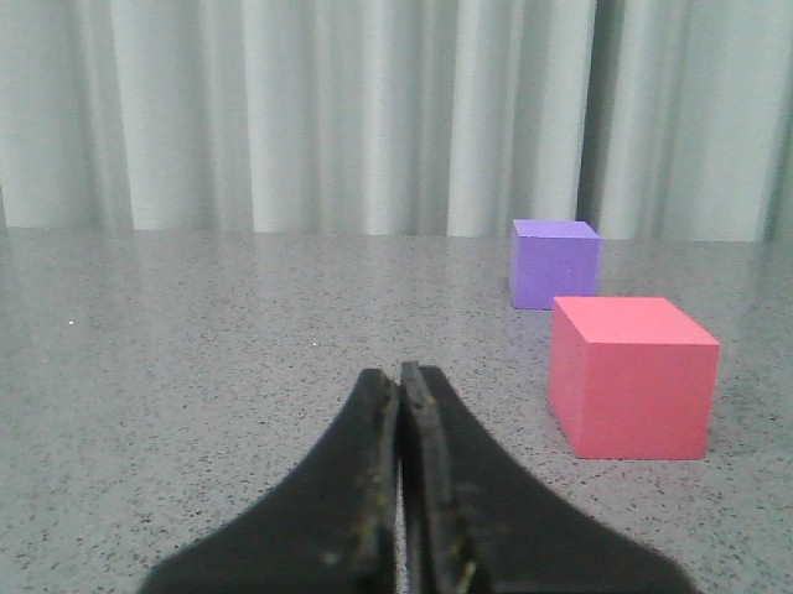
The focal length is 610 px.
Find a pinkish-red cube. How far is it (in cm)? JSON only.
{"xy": [632, 378], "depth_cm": 27.9}
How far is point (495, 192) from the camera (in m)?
0.709
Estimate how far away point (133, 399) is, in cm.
34.3
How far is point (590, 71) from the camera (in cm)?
67.9
